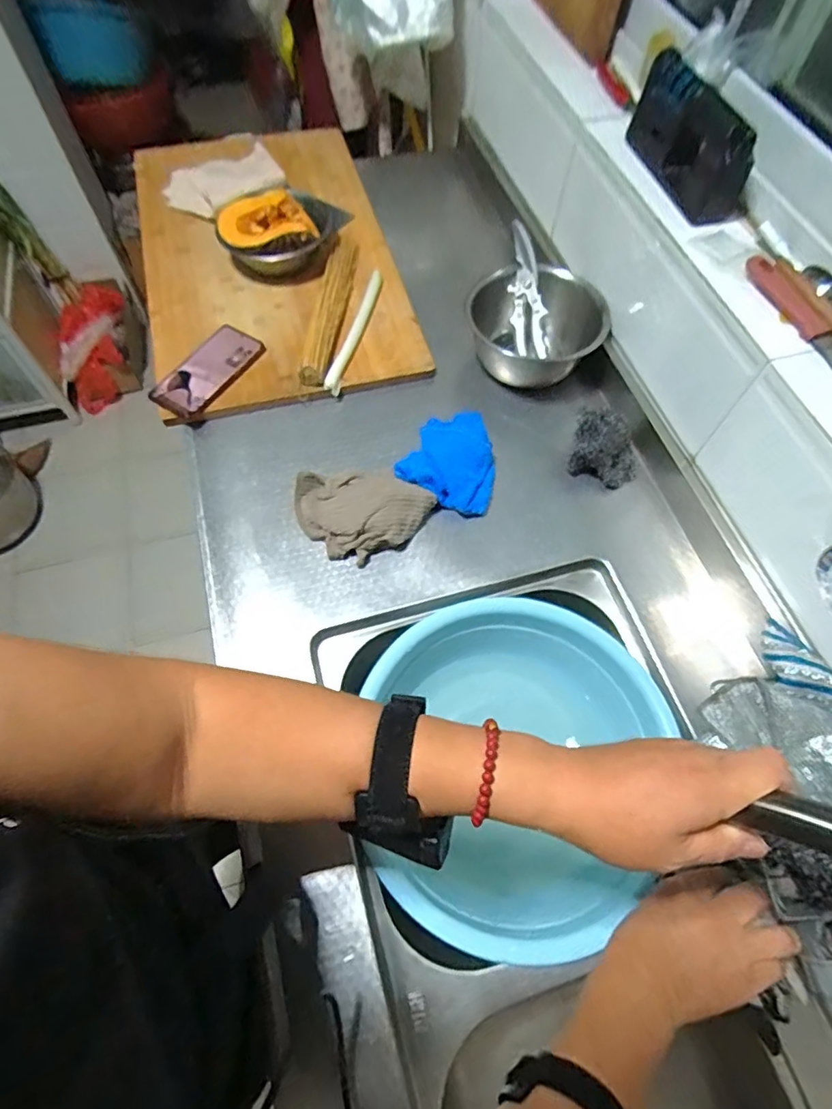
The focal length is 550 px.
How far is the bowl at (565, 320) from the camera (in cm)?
78.9
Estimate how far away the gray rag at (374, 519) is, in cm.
67.1
